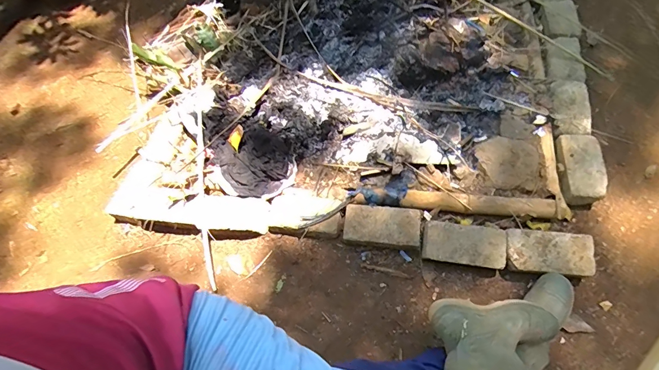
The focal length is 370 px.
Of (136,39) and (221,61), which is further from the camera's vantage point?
(136,39)

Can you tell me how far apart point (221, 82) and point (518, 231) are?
3.730ft

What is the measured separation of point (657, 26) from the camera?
1.464 meters

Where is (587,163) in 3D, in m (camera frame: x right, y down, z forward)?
(0.764, -0.064, 1.099)

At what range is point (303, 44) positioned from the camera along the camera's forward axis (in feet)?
5.024

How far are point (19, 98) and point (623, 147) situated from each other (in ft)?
8.562

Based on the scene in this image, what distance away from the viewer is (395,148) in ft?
3.788

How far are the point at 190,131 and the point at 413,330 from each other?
3.320 feet

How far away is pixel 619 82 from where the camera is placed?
1.342 meters

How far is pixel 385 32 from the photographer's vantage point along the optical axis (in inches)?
58.48

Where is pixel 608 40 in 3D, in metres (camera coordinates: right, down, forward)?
(1.087, -0.564, 1.445)

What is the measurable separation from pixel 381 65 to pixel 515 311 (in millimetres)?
1008

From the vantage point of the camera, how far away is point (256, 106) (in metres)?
1.384

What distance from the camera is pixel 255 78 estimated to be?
151.7cm

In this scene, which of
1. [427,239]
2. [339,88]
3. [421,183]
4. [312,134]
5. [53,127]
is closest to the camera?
[427,239]

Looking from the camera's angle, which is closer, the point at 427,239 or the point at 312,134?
the point at 427,239

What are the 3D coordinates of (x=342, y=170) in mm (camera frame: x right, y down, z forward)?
(41, -46, 1188)

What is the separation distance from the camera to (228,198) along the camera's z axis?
116.3cm

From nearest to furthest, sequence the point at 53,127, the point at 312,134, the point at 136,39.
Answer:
the point at 312,134, the point at 53,127, the point at 136,39

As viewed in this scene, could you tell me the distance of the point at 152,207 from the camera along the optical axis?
1210 millimetres

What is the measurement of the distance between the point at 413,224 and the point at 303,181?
36.9 cm

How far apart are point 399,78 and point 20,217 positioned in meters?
1.549

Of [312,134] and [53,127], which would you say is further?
[53,127]
